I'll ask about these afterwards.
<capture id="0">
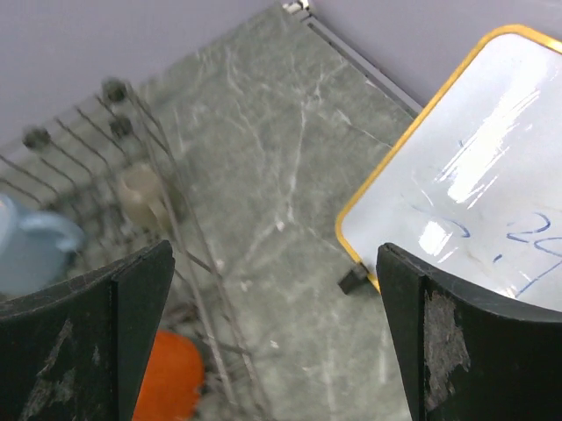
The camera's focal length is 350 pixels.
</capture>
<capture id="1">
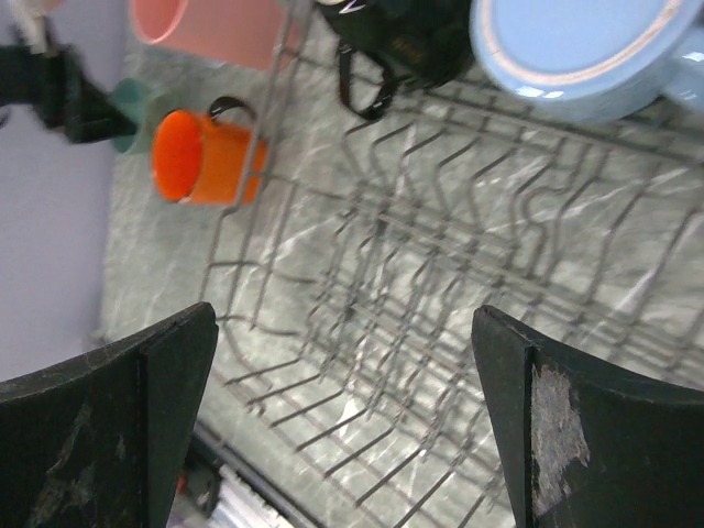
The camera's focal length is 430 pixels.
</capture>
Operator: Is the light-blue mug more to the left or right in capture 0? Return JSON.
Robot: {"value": "left"}
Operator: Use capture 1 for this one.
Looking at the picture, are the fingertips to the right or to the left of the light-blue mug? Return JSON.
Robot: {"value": "left"}
